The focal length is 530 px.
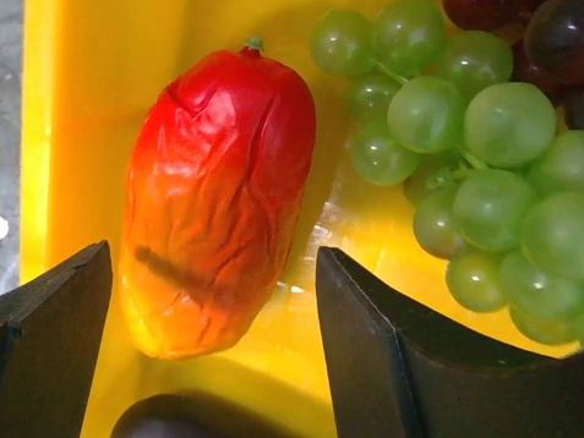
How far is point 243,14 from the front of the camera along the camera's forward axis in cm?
16.6

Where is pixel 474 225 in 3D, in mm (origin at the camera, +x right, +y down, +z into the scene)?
(41, 1, 126)

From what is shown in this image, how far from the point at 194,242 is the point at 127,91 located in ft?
0.167

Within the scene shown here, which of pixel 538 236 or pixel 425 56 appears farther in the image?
pixel 425 56

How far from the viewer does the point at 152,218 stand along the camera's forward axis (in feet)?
0.461

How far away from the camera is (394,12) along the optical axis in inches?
5.35

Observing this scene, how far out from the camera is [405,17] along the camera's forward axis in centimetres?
13.5

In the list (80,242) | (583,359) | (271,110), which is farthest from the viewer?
(80,242)

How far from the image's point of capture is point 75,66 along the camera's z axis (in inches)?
5.07

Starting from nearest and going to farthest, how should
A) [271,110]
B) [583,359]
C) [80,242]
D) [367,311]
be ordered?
[583,359] → [367,311] → [271,110] → [80,242]

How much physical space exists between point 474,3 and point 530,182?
0.048 m

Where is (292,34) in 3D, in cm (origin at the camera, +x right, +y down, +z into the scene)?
(0.0, -5.8, 16.4)

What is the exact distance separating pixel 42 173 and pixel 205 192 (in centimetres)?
4.5

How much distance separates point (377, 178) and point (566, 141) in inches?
1.81

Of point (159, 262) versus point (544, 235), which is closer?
point (544, 235)

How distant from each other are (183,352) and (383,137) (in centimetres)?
8.7

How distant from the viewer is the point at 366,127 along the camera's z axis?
145 millimetres

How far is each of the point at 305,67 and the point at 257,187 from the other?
52 millimetres

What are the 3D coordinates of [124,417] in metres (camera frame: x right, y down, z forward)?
(-0.066, 0.078, 0.205)

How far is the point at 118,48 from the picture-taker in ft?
0.464

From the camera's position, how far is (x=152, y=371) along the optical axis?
23.1 cm

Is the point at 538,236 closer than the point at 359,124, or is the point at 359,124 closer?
the point at 538,236

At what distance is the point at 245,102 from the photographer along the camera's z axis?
0.131 m
